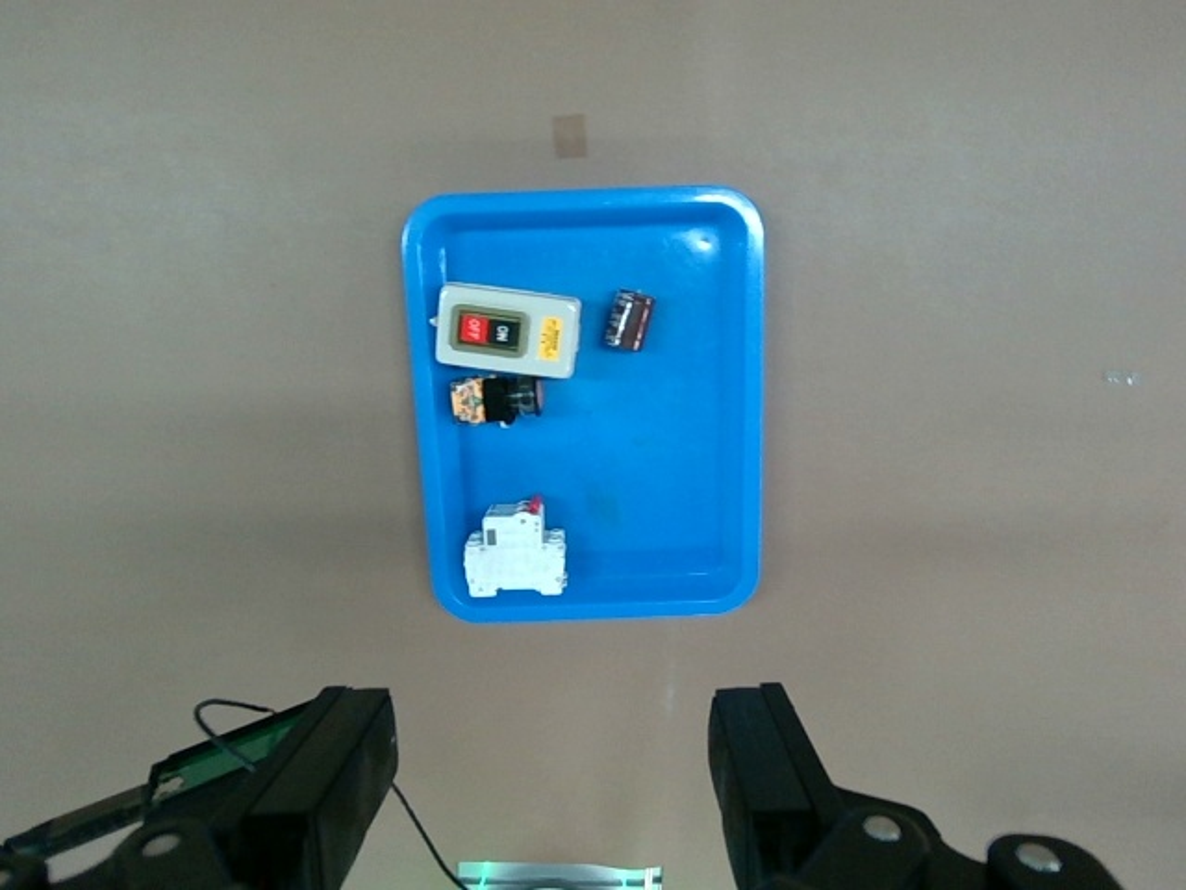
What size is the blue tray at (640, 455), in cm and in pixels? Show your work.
Real size ≈ 32.9 cm
Edge pixels: (580, 192), (596, 618)
Size in pixels = sqrt((596 - 580)^2 + (618 - 192)^2) = 426 px
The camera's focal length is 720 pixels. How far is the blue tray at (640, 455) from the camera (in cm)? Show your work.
Depth = focal length * real size / size in pixels = 720 * 32.9 / 426 = 55.6 cm
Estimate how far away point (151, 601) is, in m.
0.609
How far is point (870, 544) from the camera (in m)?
0.604
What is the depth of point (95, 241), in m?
0.542
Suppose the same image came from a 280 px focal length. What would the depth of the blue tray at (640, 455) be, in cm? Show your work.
Depth = focal length * real size / size in pixels = 280 * 32.9 / 426 = 21.6 cm
